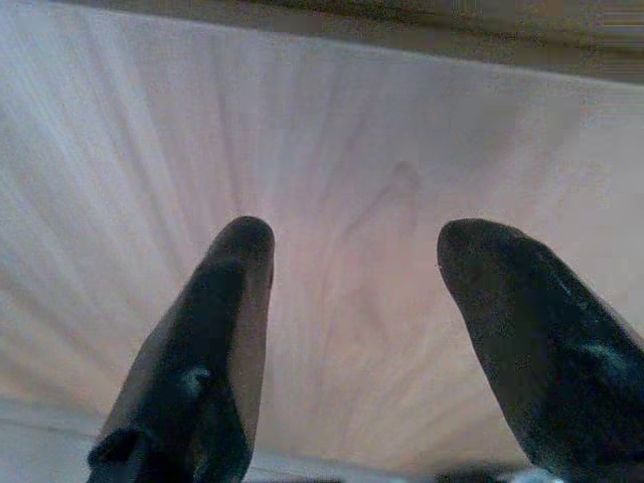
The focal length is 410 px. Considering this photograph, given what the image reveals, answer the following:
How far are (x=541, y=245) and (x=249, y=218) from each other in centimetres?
6.5

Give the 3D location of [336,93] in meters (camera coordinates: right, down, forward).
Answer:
(0.004, -0.038, 0.108)

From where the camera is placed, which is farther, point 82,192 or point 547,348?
point 82,192

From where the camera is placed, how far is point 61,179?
0.163 metres

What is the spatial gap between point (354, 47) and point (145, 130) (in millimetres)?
76

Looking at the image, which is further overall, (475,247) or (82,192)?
(82,192)

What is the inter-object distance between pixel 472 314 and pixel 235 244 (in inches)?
2.10

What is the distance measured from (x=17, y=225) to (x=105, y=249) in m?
0.044

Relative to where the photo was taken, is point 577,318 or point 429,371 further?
point 429,371

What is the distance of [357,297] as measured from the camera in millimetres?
197

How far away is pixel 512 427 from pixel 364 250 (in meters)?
0.098

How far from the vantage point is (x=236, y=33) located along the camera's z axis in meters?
0.098

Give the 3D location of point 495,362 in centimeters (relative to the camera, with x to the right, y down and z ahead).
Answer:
(3.4, 2.5, 7.8)

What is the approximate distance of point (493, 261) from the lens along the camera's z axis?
0.257 ft

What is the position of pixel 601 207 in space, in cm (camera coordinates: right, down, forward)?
(8.7, -0.9, 12.5)

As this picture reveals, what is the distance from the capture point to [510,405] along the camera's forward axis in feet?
0.237

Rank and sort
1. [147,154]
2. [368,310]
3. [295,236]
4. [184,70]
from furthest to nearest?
[368,310]
[295,236]
[147,154]
[184,70]

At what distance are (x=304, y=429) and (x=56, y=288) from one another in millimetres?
301

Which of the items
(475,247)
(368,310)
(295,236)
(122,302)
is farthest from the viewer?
(122,302)

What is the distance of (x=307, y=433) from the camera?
17.95 inches

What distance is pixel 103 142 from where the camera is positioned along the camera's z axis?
0.140 meters

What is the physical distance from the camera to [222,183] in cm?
14.7

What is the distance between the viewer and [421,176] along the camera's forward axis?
0.417 feet
